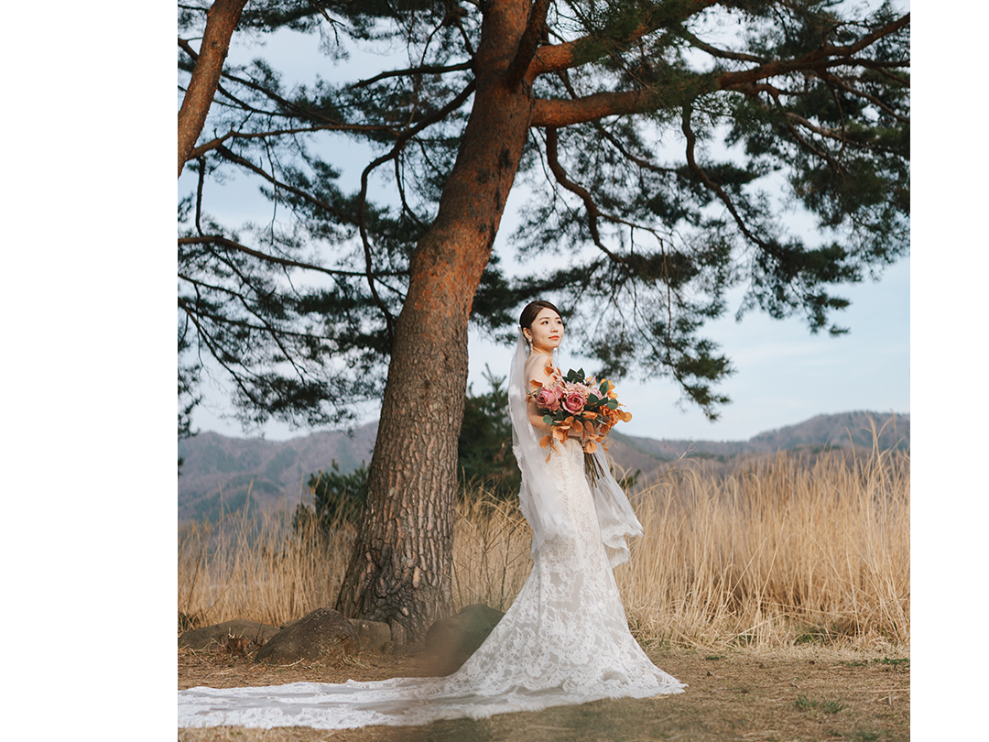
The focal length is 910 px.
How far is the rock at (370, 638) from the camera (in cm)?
527.7
